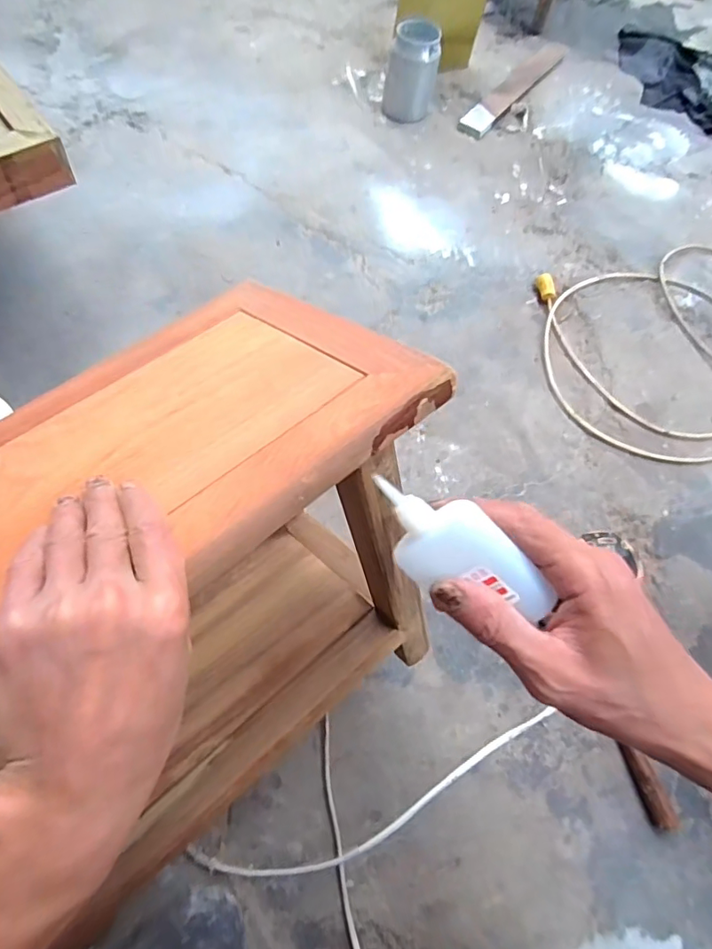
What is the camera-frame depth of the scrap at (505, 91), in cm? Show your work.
Opposite edges: (465, 133), (559, 45)
Real size parallel to the image plane: about 27.5 cm
Size in the image = sqrt((559 - 465)^2 + (133 - 45)^2) = 129 px
Focal length: about 530 px
Distance = focal length * real size / size in the image = 530 * 27.5 / 129 = 113.0 cm
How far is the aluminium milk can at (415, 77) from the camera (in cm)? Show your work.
Opposite edges: (421, 17), (401, 123)
Real size parallel to the image plane: about 21.0 cm
Size in the image = sqrt((421 - 401)^2 + (123 - 17)^2) = 108 px
Distance = focal length * real size / size in the image = 530 * 21.0 / 108 = 103.1 cm
